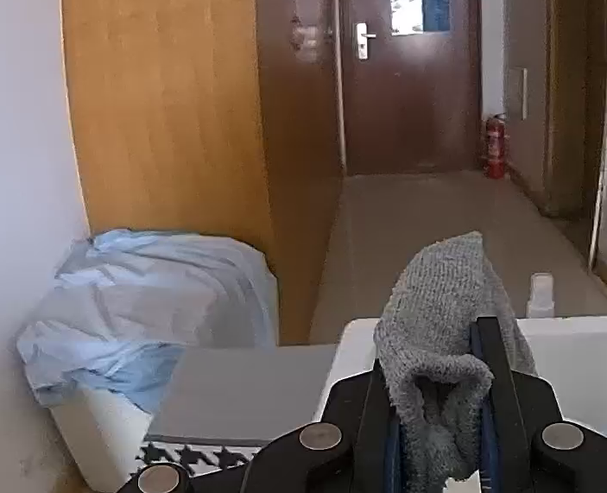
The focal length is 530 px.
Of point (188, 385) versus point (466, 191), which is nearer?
point (188, 385)

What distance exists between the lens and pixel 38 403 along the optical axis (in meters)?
1.202

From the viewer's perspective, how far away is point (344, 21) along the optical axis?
351.4 centimetres

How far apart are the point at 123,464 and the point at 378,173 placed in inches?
120.74

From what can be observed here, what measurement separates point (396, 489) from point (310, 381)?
45.4 centimetres

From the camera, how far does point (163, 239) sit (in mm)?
1456

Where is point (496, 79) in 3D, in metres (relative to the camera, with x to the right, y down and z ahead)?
(1.369, -1.206, 3.517)

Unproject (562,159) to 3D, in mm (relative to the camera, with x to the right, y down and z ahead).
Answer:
(1385, -464, 2592)

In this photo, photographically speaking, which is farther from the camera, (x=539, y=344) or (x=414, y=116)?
(x=414, y=116)

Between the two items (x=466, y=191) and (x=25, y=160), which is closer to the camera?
(x=25, y=160)

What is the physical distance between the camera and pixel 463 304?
117 millimetres

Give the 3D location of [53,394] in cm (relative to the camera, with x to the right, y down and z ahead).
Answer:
(-59.0, 34.0, 110.0)

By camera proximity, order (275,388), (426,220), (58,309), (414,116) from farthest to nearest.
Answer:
1. (414,116)
2. (426,220)
3. (58,309)
4. (275,388)

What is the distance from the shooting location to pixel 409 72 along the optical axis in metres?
3.590

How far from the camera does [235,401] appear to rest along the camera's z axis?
0.504 metres

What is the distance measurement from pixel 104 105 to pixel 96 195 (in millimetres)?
266

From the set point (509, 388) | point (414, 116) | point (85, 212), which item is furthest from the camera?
point (414, 116)

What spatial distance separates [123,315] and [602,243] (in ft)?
6.261

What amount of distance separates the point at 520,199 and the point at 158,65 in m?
2.483

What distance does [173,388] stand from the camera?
0.532 metres

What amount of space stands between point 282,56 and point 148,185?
59.4cm

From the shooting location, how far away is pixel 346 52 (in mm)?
3597

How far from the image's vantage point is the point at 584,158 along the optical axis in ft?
8.289
